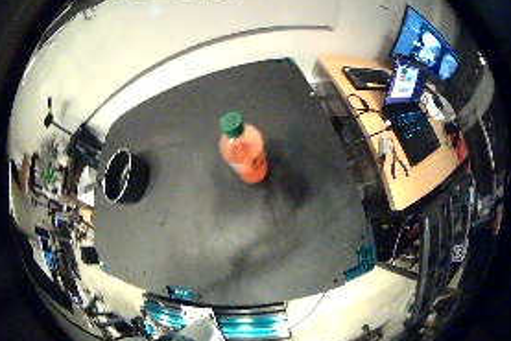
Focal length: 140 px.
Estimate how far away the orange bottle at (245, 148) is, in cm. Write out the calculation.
True size ≈ 7.1 cm
Endpoints: (220, 148), (264, 148)
Size in the image = 264 - 220 = 44 px
Depth = focal length × true size / size in the image = 140 × 7.1 / 44 = 22.6 cm
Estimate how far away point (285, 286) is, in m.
0.27
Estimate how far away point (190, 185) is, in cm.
39.5
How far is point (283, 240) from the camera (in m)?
0.31
